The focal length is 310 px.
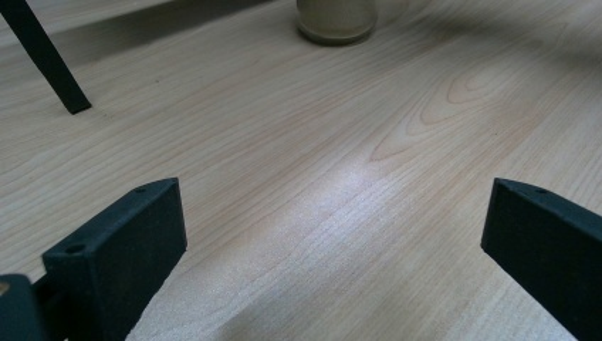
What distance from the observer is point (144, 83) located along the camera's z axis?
16.6 centimetres

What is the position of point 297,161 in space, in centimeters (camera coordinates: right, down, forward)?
(-0.1, -0.4, 12.7)

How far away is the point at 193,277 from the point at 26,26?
0.125 m

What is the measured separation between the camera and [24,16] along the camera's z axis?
0.403 feet

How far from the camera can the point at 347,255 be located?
0.099m

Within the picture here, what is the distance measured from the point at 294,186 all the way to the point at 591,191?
0.111 meters

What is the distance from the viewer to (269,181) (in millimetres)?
120

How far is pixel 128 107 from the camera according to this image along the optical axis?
0.152 metres

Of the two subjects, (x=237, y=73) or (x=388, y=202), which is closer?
(x=388, y=202)

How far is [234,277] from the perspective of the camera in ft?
0.311

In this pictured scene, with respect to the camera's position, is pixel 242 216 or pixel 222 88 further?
pixel 222 88

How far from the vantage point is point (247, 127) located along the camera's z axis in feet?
0.463

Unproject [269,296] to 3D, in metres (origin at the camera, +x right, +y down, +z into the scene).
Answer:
(-0.009, 0.037, 0.091)

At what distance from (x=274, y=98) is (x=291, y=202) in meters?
0.064

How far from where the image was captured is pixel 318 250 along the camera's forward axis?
100 millimetres

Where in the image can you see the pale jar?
[337, 17]

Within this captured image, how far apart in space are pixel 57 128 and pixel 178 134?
5.8 centimetres
